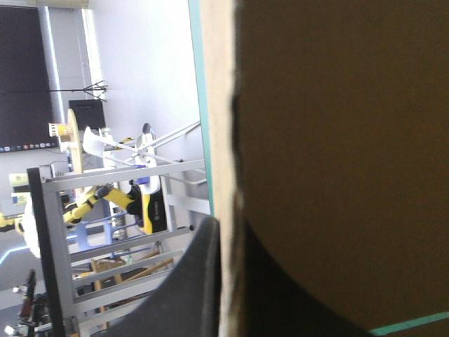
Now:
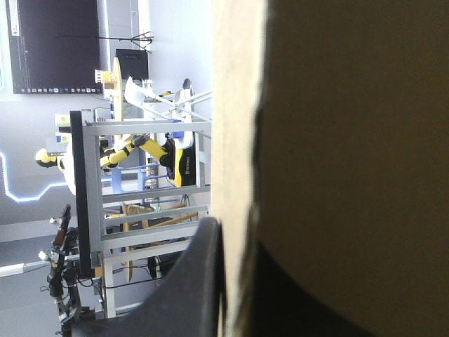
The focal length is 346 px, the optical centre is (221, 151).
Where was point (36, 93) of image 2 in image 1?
out of view
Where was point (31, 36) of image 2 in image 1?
out of view
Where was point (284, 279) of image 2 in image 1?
on the gripper
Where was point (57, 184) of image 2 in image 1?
[16, 249]
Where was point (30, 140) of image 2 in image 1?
out of view
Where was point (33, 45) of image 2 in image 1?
out of view
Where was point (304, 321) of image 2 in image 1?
on the gripper
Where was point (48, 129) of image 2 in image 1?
[3, 190]
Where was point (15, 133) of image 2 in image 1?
out of view
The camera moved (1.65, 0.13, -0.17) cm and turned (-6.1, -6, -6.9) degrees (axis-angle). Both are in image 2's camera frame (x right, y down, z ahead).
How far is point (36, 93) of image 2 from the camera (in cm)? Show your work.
Same point in image 1: out of view, so can't triangulate
Depth by eye ≈ 386.4 cm
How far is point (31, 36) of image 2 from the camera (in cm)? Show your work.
Same point in image 1: out of view, so can't triangulate
Depth by eye ≈ 372.7 cm
